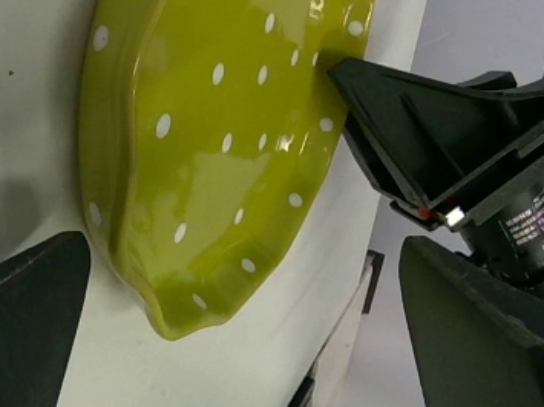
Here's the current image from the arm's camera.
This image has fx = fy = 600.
Q1. Check whether the distance from the camera to the spot at pixel (x=26, y=256) exceeds 9 cm. Yes or no?
A1. Yes

Q2. Check whether the distance from the camera to the spot at pixel (x=321, y=103) exceeds 60 cm. Yes or no?
A2. No

Q3. Check whether the distance from the camera to the spot at pixel (x=483, y=78) exceeds 85 cm. Yes or no?
A3. No

Q4. Check whether the distance from the camera to the spot at pixel (x=348, y=393) exceeds 50 cm. Yes or no?
A4. Yes

Q5. Check whether the distance from the camera to the spot at pixel (x=465, y=320) exceeds 5 cm. Yes or no?
A5. Yes

Q6. Check whether the distance from the camera to the spot at pixel (x=166, y=188) exceeds 30 cm. Yes or no?
A6. No

Q7. Please give distance of the spot at pixel (x=465, y=320) from the spot at pixel (x=348, y=393). Report lengths in centimetres.
A7. 80.9 cm

